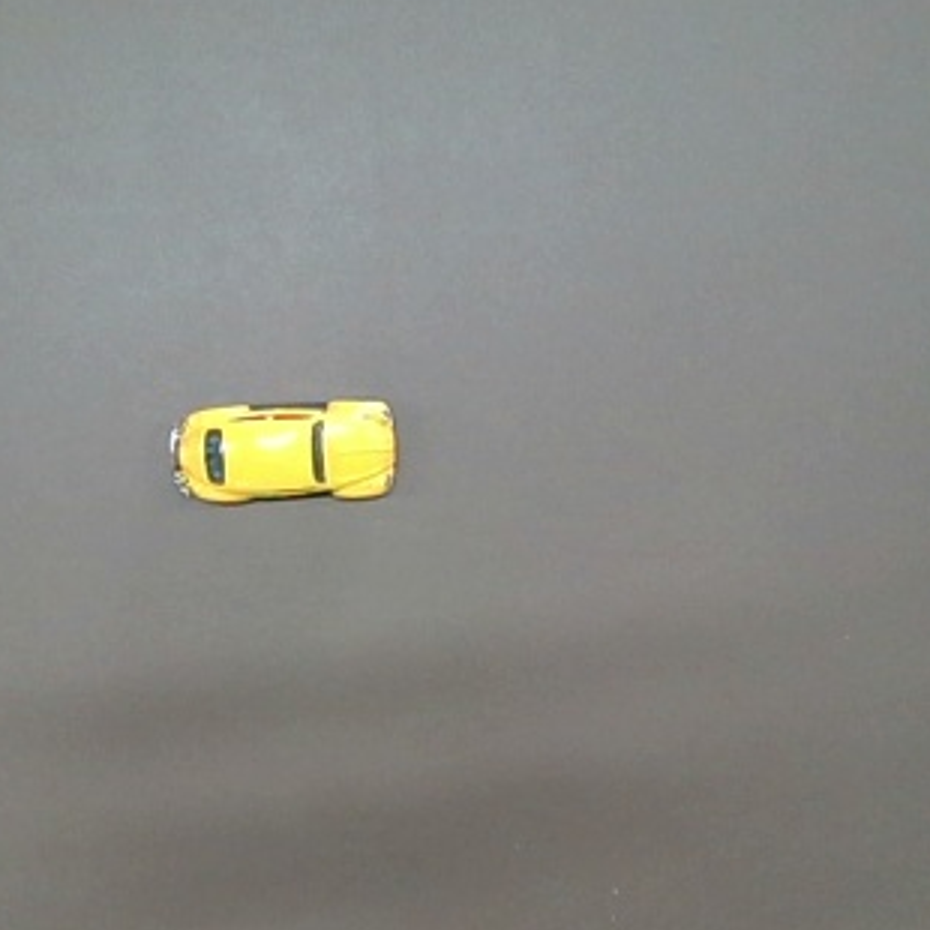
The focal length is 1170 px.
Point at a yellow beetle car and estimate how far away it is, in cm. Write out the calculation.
Position in the image: (241, 451)
Opposite edges: (172, 454), (397, 448)
Size in pixels = sqrt((397 - 172)^2 + (454 - 448)^2) = 225 px
Actual size ≈ 11.1 cm
Depth = focal length * actual size / size in pixels = 1170 * 11.1 / 225 = 57.7 cm
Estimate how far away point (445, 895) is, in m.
0.634
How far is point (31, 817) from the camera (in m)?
0.622
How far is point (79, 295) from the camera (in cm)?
56.9
